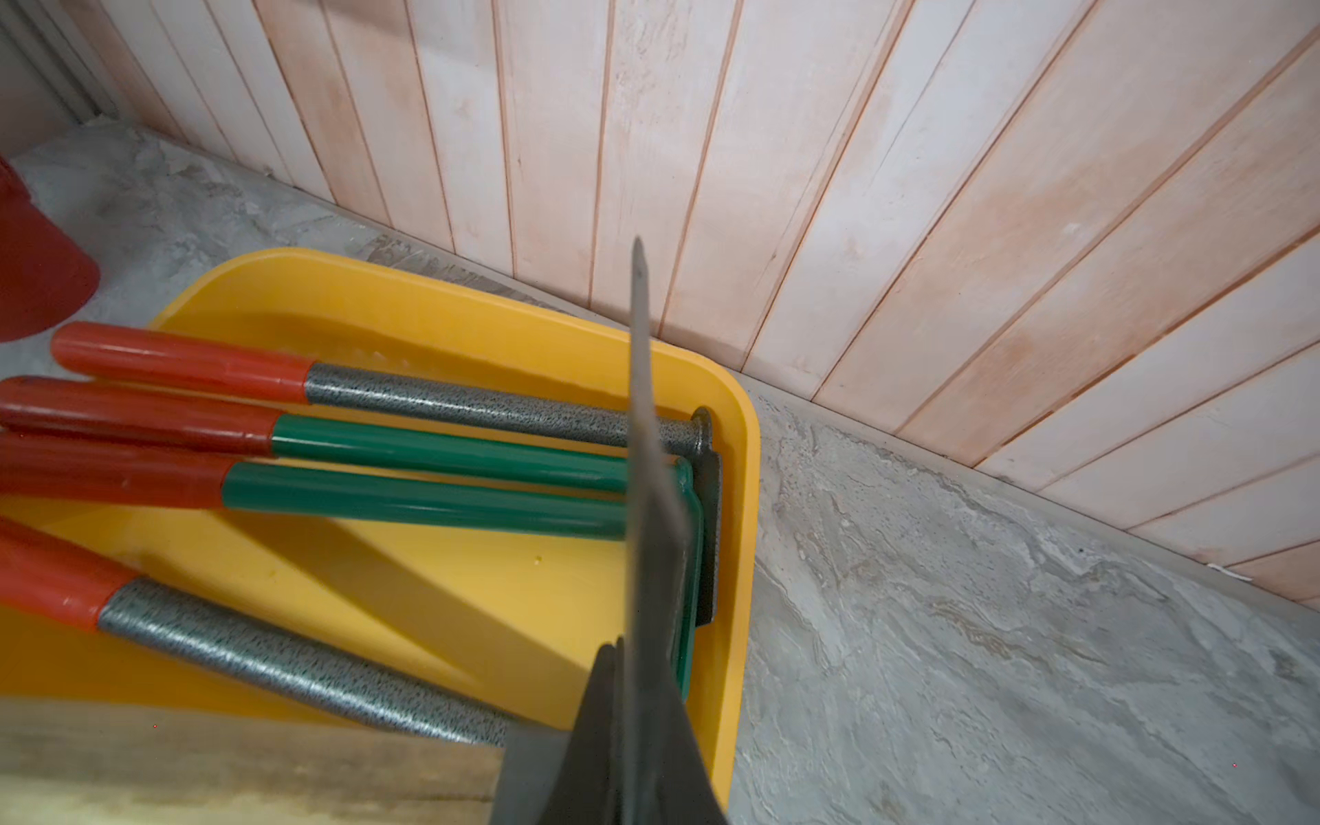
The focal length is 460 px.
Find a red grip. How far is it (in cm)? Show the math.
Location: (121, 353)
Opposite edges: (177, 387), (185, 337)
Size in pixels = sqrt((185 - 177)^2 + (387 - 337)^2) = 51 px
Real size: about 2.4 cm
Depth = focal length * real size / size in pixels = 460 * 2.4 / 51 = 21.6 cm
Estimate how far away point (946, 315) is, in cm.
30.0
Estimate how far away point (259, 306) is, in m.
0.297
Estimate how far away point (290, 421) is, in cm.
23.6
